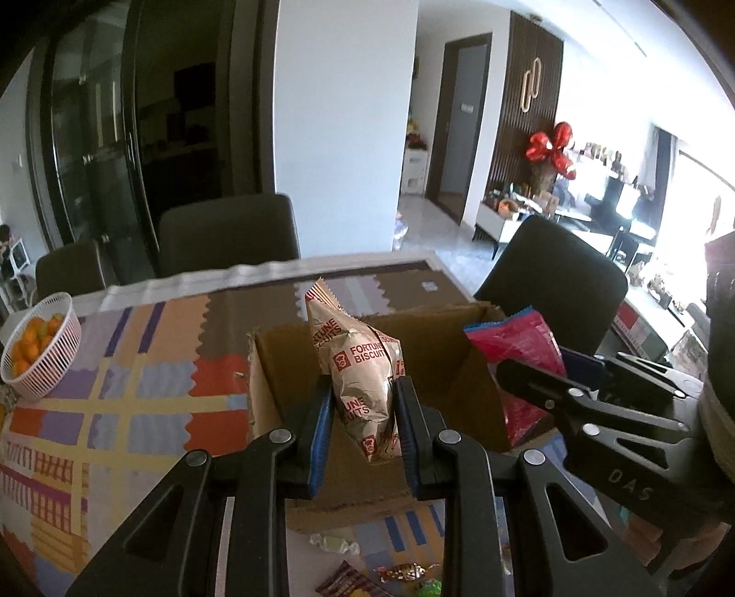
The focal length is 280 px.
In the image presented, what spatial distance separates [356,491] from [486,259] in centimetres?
232.4

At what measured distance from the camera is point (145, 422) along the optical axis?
0.889 ft

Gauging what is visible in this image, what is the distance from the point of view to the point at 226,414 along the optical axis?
1.002 ft

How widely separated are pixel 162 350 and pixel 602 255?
94.5 centimetres

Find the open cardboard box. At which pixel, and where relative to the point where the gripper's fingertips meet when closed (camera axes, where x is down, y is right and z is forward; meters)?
[473, 394], offset (0.063, 0.130, 0.176)

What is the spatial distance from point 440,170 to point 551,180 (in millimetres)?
1479

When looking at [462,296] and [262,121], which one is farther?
[262,121]

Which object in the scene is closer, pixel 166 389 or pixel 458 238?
pixel 166 389

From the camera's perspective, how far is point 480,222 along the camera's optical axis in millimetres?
2293

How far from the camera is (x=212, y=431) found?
285 millimetres

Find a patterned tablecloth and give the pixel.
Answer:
(114, 403)

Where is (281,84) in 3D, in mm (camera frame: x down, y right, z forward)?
(-925, -336, 834)

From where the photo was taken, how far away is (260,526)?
44 millimetres

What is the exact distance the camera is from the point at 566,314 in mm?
577

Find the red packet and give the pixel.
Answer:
(514, 339)

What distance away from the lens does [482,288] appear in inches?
32.13

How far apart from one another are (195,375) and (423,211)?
2.994 m

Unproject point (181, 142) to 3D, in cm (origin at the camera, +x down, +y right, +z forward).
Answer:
(-195.5, -210.4, 230.4)

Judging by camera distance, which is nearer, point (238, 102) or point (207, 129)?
point (238, 102)

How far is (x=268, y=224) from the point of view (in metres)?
0.632
